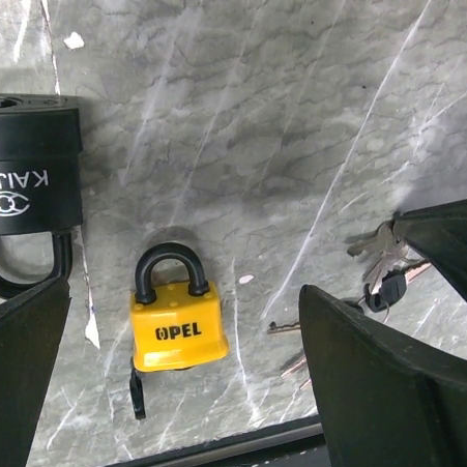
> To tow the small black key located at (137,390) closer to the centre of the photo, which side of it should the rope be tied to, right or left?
right
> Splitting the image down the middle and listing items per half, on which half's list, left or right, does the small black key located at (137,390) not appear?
right
